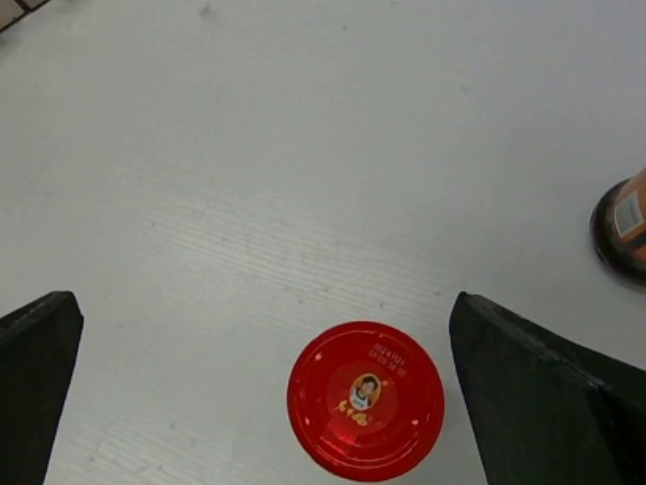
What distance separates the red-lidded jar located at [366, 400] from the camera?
0.263 m
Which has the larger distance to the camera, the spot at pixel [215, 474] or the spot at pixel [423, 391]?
the spot at pixel [215, 474]
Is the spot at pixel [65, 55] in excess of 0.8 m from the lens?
no
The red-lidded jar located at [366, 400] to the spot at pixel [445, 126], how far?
0.226 m
